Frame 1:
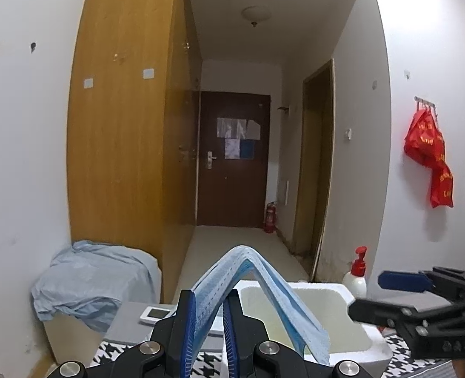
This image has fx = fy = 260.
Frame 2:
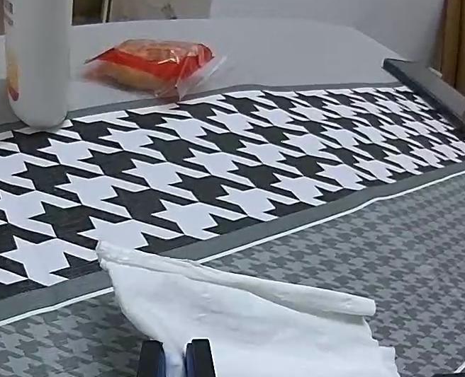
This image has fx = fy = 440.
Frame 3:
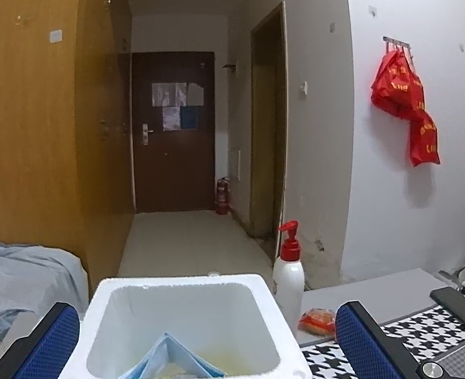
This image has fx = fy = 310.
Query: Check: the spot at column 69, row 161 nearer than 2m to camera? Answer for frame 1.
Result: yes
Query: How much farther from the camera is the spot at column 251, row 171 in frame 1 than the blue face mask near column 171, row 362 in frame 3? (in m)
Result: 3.64m
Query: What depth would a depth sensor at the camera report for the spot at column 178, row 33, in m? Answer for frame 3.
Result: 3.54m
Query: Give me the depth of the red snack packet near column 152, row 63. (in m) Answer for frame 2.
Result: 0.28m
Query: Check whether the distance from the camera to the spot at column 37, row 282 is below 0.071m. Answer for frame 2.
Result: no
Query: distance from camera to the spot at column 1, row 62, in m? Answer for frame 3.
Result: 1.03m
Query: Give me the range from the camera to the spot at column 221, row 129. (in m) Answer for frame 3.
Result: 3.89m
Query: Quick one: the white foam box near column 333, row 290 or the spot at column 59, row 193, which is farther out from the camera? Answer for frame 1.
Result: the spot at column 59, row 193
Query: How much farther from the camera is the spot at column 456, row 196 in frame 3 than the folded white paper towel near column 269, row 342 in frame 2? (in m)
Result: 1.50m
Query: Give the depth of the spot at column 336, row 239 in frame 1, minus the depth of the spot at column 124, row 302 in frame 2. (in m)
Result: 1.80m
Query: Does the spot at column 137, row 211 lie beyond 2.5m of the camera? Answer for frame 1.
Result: no
